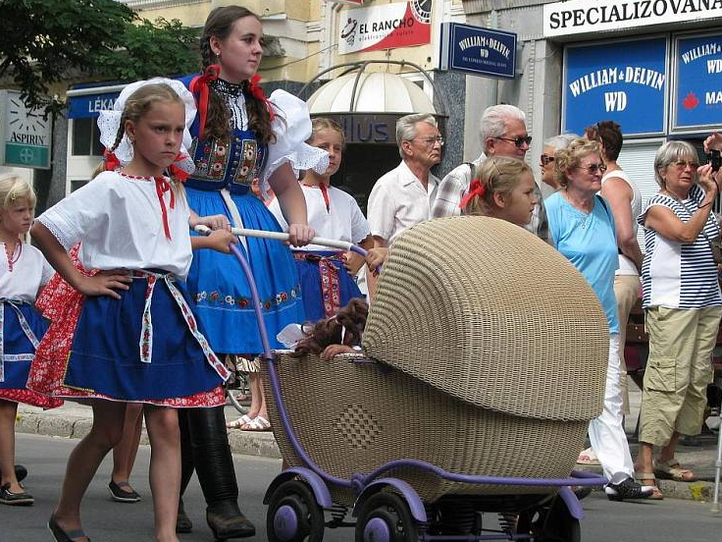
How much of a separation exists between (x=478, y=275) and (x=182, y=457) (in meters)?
1.75

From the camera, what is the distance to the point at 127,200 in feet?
18.6

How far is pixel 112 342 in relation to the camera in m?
5.67

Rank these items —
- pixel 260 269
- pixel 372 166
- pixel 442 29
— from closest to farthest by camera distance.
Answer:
1. pixel 260 269
2. pixel 442 29
3. pixel 372 166

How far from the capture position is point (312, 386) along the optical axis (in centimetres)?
590

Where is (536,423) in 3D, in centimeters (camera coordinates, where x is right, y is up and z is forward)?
(60, -53, 546)

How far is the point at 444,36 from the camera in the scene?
18107 millimetres

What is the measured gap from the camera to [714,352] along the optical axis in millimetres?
11147

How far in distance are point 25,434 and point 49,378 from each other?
22.3 ft

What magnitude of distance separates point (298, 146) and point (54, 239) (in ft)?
4.52

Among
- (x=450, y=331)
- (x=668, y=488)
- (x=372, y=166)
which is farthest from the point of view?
(x=372, y=166)

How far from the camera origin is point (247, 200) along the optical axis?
6.48 metres

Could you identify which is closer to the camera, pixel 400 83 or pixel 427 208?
pixel 427 208

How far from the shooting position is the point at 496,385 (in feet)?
17.4

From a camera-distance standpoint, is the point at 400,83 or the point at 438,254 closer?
the point at 438,254

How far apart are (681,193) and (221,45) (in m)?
3.67

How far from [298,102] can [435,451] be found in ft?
6.23

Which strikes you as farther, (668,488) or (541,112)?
(541,112)

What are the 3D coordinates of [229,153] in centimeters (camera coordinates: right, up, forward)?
(-53, 47, 636)

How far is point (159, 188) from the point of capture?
578cm

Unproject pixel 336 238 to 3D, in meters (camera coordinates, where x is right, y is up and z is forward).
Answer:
(-0.14, 0.19, 9.31)

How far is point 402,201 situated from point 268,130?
2.50 meters

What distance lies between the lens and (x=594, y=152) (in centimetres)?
865
